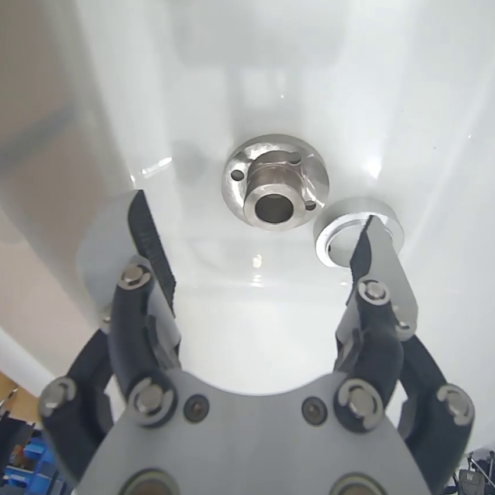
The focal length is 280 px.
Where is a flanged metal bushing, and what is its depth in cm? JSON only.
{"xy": [275, 179], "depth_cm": 12.8}
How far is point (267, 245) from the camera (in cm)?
18.3
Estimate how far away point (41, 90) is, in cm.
10.1
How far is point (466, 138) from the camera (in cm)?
12.9
